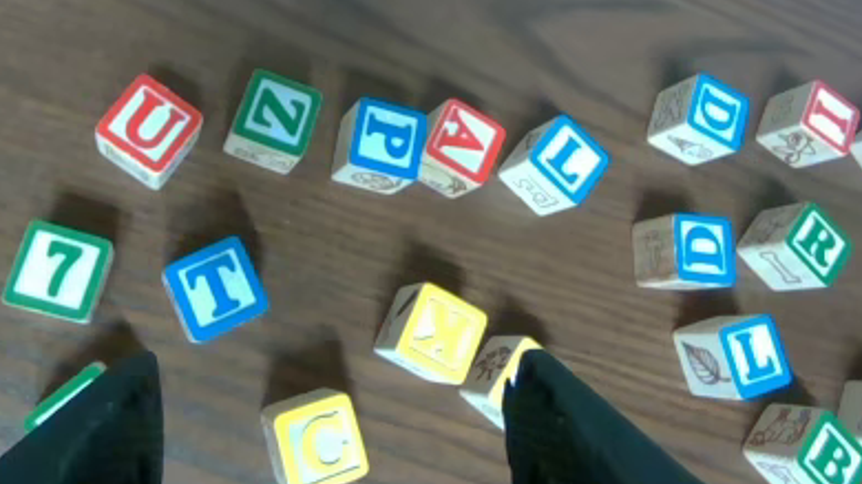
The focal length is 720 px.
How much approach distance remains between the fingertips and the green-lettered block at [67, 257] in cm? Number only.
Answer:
13.8
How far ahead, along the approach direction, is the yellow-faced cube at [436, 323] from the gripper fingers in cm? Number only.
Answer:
14.8
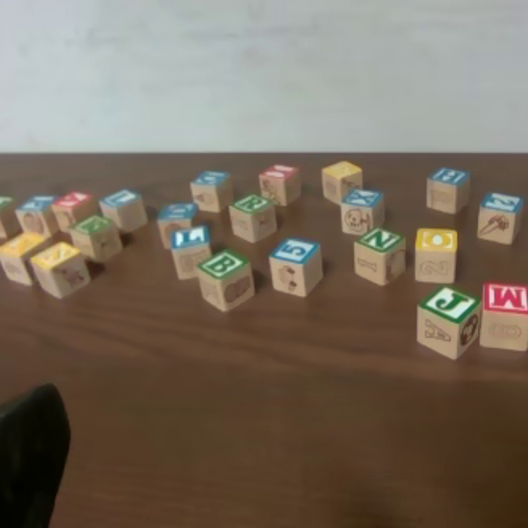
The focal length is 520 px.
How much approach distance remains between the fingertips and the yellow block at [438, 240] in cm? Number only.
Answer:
28.4
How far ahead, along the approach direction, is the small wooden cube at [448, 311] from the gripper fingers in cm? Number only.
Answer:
20.4
